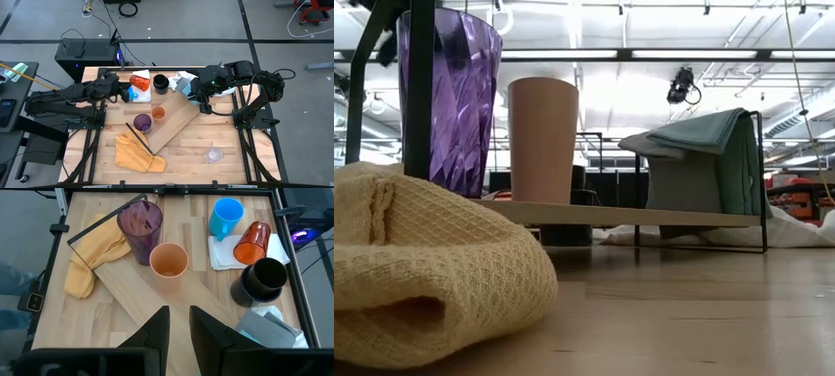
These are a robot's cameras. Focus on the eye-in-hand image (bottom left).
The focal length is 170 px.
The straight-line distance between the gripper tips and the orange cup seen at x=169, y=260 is 12.1 inches.
